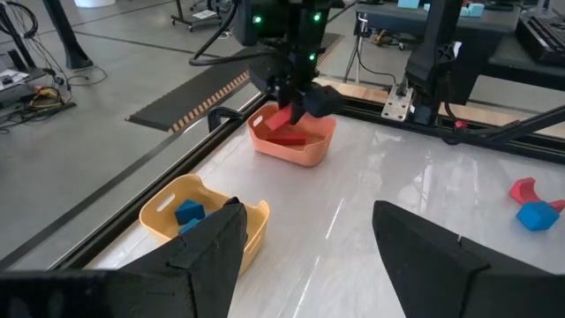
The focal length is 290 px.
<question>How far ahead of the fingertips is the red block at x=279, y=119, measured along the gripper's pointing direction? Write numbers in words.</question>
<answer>forty-three centimetres</answer>
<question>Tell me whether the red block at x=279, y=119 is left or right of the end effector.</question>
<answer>left</answer>
